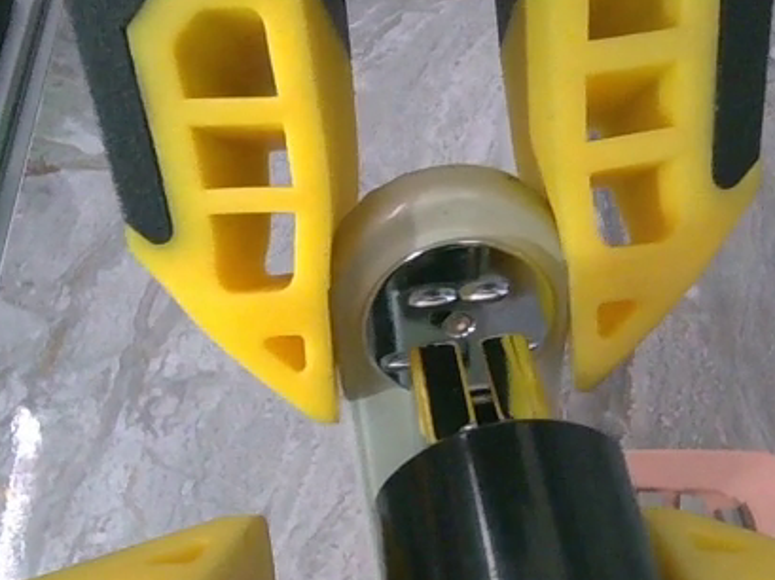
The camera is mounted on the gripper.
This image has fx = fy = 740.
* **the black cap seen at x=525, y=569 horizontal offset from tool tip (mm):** right by 7
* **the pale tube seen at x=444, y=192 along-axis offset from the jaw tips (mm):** 27
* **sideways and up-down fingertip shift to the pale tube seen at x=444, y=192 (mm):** left by 0, then up by 38
